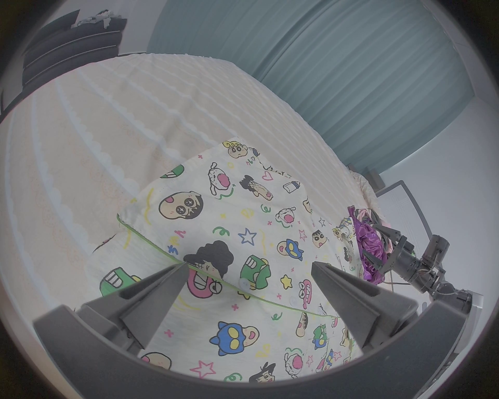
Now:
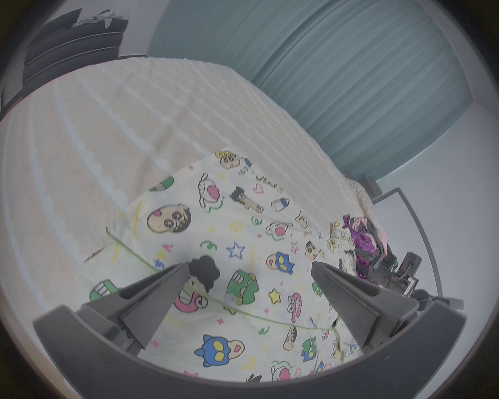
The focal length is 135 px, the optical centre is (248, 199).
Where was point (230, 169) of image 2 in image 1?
[238, 159]
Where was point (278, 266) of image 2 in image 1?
[288, 252]
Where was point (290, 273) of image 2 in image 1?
[300, 259]
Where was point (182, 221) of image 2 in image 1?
[194, 207]
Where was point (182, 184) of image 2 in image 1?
[193, 172]
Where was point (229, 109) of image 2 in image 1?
[233, 102]
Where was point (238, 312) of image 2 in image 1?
[252, 297]
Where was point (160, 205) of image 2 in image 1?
[172, 192]
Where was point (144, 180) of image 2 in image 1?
[155, 169]
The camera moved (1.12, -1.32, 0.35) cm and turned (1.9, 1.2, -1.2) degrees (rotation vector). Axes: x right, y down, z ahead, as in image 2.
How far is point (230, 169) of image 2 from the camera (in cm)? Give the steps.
In image 1: (238, 159)
Lens distortion: small
With the camera's turn undone = (238, 159) rotated by (-1.9, -1.2, 1.2) degrees = (236, 164)
Parallax in x = 236 - 230 = 6 px, too small to triangulate
Depth by eye ≈ 24.6 cm
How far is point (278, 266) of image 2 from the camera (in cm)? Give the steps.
In image 1: (288, 252)
Lens distortion: too large to triangulate
Depth by eye ≈ 20.5 cm
